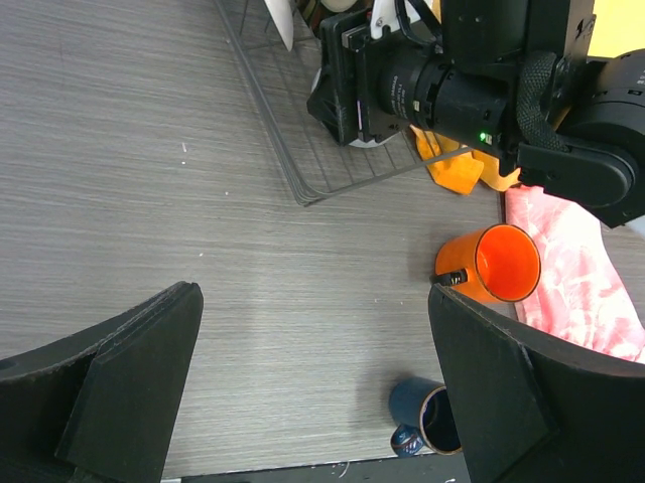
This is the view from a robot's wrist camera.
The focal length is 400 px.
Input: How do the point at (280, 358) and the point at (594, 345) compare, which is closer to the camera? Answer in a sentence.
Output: The point at (280, 358) sits closer.
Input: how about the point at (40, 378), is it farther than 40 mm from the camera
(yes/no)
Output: Yes
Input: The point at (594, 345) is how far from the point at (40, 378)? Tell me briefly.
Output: Just about 604 mm.
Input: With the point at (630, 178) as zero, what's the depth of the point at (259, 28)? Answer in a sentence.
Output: It's 289 mm deeper.
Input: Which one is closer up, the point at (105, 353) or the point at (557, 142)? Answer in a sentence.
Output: The point at (105, 353) is the nearer one.
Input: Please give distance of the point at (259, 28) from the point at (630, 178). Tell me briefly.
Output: About 432 mm, straight-line.
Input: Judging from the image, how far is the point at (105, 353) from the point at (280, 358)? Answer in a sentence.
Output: That's roughly 355 mm.
